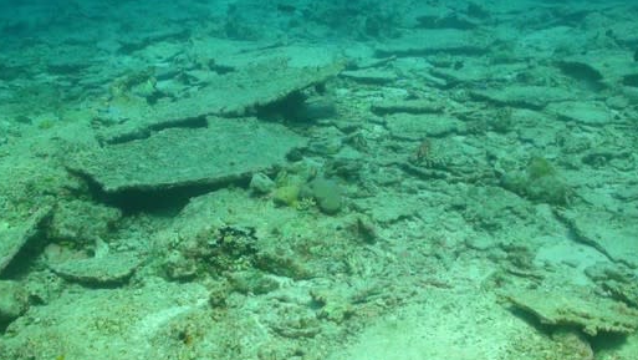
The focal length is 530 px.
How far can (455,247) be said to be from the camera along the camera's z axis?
5930 millimetres

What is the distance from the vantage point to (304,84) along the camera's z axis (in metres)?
8.64

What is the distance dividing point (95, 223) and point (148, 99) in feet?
18.8

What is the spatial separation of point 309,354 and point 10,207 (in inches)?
169

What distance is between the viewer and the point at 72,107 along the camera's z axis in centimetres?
1099

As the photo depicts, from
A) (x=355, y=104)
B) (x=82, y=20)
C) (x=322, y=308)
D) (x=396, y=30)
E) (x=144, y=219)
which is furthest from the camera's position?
(x=82, y=20)

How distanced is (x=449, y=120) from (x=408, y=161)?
1.94m

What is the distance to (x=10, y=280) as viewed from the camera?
16.7ft

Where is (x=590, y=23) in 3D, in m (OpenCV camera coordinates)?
(8.41, -4.86, 16.16)

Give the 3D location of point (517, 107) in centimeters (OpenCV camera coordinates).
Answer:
(384, -139, 1010)

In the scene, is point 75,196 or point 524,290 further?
point 75,196

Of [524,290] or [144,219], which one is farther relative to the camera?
[144,219]

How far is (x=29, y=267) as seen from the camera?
18.3 feet

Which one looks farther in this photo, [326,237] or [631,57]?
[631,57]

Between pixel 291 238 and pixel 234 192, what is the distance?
119cm

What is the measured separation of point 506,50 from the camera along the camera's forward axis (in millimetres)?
13747

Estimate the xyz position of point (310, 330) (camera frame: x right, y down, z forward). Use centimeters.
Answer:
(-7, 128, 454)

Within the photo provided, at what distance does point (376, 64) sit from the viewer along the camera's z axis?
1312 centimetres

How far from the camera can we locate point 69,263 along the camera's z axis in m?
5.36

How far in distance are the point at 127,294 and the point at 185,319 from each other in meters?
0.77

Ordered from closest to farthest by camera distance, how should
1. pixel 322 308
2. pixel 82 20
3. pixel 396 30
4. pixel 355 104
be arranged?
pixel 322 308 < pixel 355 104 < pixel 396 30 < pixel 82 20

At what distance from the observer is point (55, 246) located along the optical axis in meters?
5.86

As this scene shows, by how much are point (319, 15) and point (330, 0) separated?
199 cm
